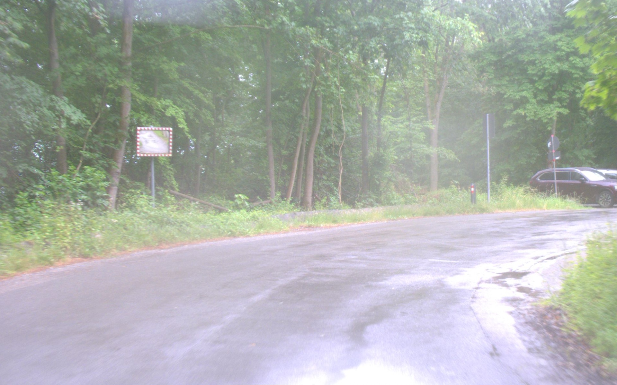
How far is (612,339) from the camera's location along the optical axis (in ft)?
29.3

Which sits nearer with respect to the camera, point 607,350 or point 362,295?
point 607,350

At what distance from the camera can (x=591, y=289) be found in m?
11.3

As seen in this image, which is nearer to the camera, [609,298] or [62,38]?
[609,298]

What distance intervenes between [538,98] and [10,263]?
1911 inches

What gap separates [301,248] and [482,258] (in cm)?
351

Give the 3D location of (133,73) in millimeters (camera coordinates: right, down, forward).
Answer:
(-5182, -3429, 32949)

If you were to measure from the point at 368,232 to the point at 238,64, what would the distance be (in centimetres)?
1743

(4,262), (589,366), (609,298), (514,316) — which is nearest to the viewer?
(589,366)

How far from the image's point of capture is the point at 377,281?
15757 mm

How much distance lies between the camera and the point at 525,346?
10.1m

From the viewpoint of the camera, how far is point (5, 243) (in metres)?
16.6

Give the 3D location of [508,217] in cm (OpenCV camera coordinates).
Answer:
(596, 84, 3242)

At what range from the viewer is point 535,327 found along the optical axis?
11.4 m

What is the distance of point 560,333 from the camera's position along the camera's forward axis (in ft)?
35.0

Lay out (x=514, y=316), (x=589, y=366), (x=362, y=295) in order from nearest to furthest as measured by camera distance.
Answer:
(x=589, y=366) < (x=514, y=316) < (x=362, y=295)

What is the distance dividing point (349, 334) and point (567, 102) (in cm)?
5186

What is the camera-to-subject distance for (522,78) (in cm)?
6294

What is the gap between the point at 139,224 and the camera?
822 inches

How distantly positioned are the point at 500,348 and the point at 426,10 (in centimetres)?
2588

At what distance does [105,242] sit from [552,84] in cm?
4531

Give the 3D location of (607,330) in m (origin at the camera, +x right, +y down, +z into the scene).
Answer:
(2.65, 1.24, 9.69)

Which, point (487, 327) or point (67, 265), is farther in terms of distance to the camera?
point (67, 265)
